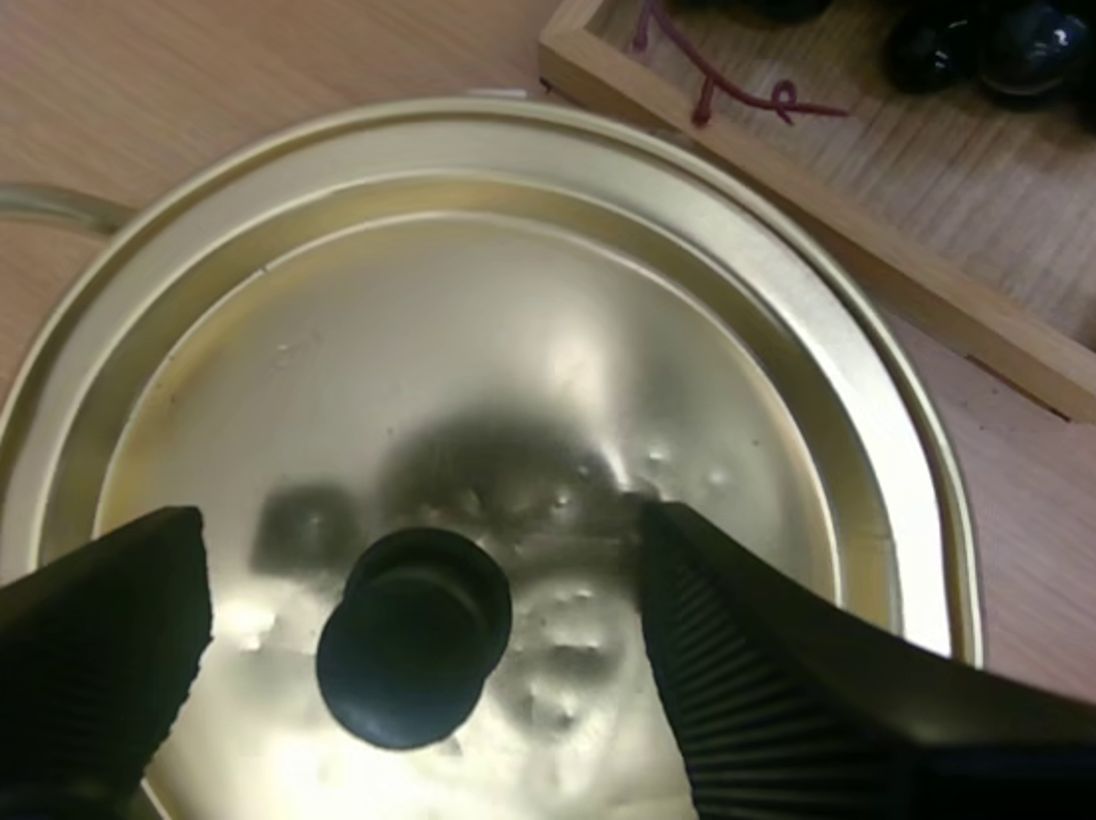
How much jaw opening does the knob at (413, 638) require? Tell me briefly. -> 2.3 cm or so.
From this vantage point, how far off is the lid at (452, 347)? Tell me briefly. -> It's about 13.4 cm away.
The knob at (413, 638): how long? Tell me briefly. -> About 3.4 cm.
